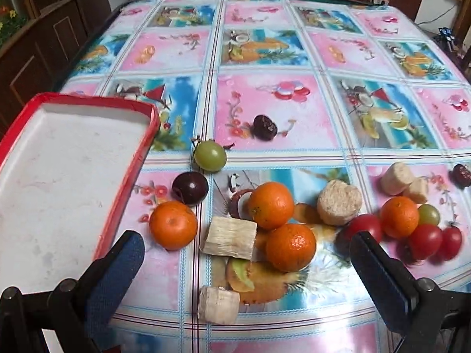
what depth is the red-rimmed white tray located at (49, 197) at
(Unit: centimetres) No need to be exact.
18 cm
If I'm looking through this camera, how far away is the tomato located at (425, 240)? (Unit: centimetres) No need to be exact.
15 cm
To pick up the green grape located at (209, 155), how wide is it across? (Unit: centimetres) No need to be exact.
3 cm
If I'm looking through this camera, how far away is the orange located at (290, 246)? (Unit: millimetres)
150 mm
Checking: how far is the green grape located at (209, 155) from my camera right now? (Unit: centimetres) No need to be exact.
20 cm
